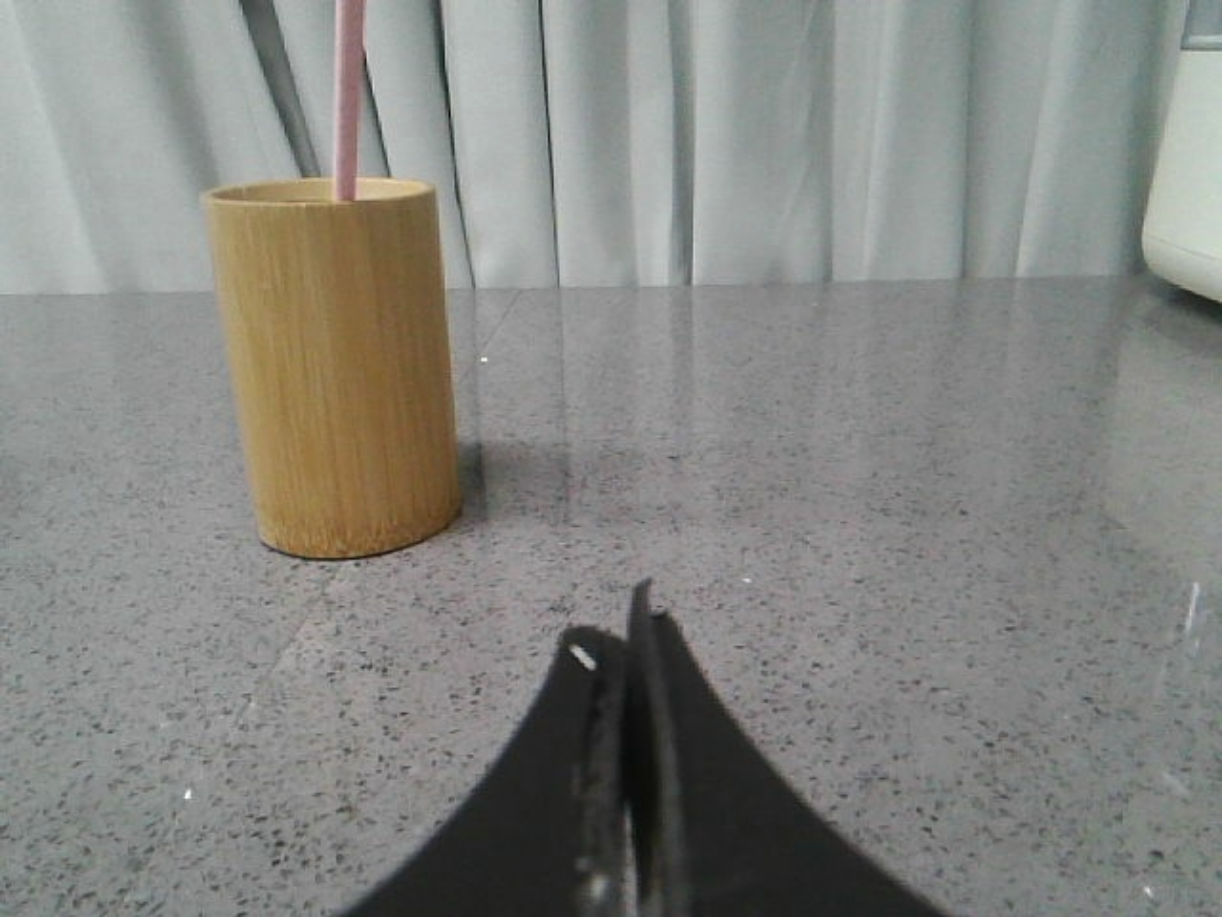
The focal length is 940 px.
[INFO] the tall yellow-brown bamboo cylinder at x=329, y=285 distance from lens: 31 cm
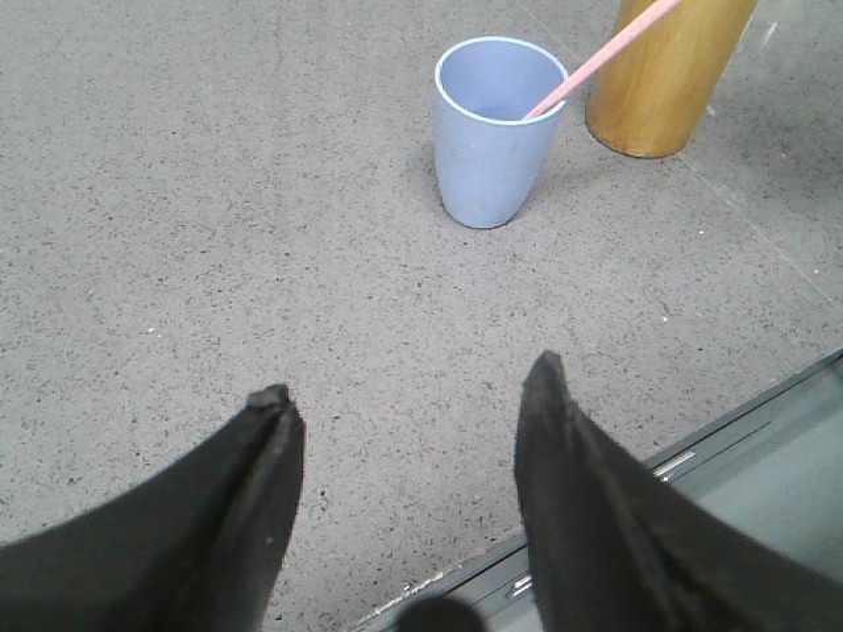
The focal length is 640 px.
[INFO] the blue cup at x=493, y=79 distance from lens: 41 cm
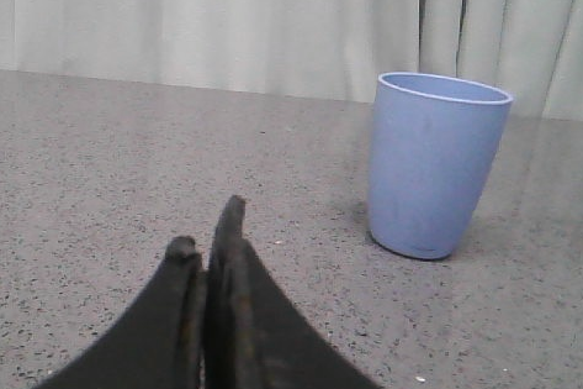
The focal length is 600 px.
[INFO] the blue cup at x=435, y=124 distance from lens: 34 cm
